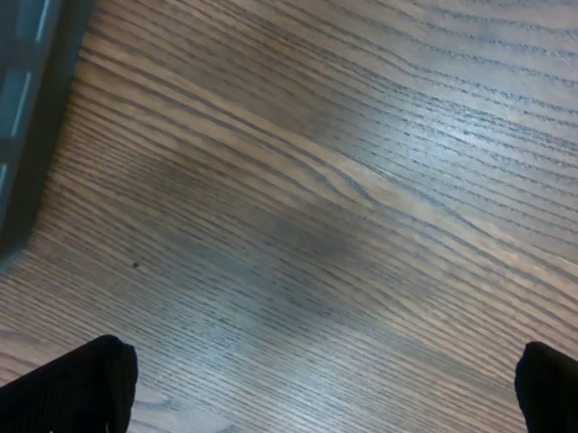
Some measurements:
1. How far away from the viewer does the point at (420,309) sit? Report lengths in centimeters.
20.4 centimetres
2. What distance separates the point at (142,392) from the camera? Report lengths in centimeters.
23.2 centimetres
3. Report the depth value at the point at (45,359). Report lengths in centimeters.
23.4 centimetres
4. Report the depth value at the point at (330,395). Report lengths in centimeters.
21.9 centimetres
5. Between the point at (142,392) and the point at (389,310), what's the distance? Report lengths in centimeters.
14.6 centimetres
